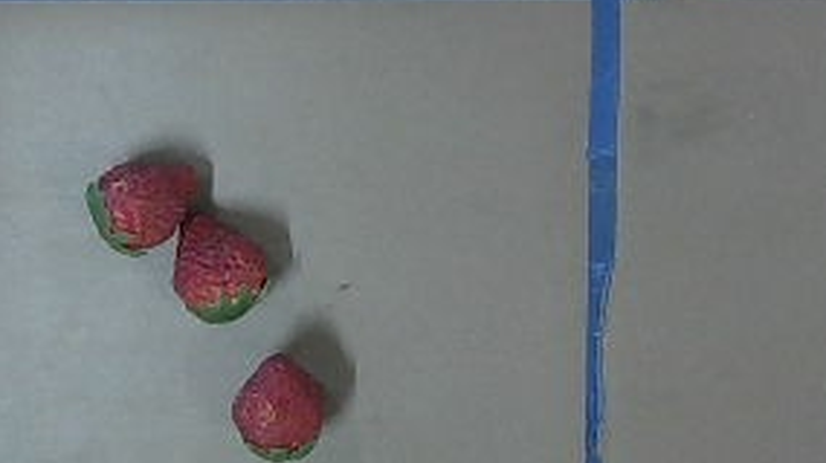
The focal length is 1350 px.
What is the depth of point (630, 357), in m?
0.49
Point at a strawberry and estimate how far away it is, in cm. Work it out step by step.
Pixel: (276, 409)
Edges: (248, 379), (314, 445)
Size in pixels = √((314 - 248)² + (445 - 379)²) = 93 px
True size ≈ 3.2 cm
Depth = focal length × true size / size in pixels = 1350 × 3.2 / 93 = 46.5 cm
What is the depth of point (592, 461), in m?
0.50
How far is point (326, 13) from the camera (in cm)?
46.5
